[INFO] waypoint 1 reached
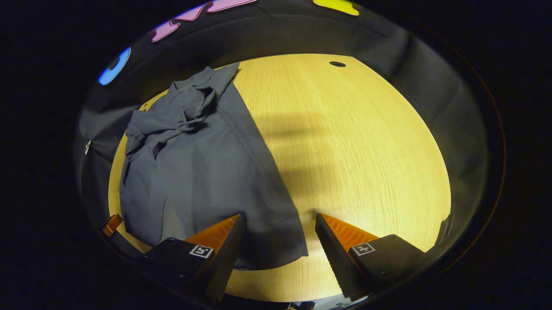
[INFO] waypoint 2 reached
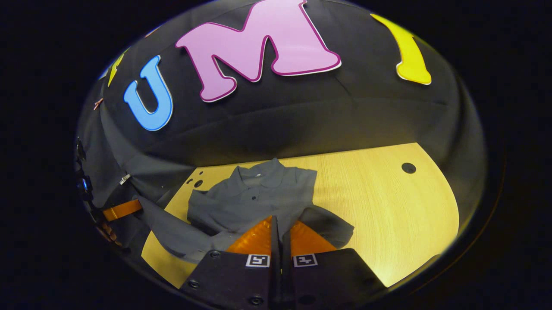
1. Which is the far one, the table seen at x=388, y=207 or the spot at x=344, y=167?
The spot at x=344, y=167 lies farther out.
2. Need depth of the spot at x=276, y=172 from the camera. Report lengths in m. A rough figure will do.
It's roughly 0.47 metres from the lens.
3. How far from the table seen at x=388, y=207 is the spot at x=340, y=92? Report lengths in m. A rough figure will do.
About 0.33 metres, straight-line.
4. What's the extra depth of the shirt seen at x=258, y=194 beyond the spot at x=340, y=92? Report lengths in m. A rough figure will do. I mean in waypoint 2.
That's about 0.15 metres.
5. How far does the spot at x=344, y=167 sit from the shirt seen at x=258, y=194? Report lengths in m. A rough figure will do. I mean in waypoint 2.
0.29 metres or so.
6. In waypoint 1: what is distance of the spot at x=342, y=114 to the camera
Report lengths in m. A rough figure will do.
Estimated at 0.22 metres.
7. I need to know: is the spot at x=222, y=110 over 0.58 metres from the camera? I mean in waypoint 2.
nope
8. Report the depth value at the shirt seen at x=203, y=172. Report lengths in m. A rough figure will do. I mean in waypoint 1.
I'd say 0.19 metres.
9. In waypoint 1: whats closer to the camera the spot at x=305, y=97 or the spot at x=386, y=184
The spot at x=386, y=184 is closer to the camera.
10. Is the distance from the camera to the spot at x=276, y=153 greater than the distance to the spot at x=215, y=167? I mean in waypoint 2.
nope
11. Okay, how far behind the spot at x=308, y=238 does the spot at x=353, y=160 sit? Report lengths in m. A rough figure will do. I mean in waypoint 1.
It's 0.03 metres deeper.
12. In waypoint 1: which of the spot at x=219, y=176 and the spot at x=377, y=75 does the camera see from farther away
I'd go with the spot at x=377, y=75.
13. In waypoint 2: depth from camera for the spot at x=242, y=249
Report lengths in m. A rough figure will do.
Depth: 0.08 metres.
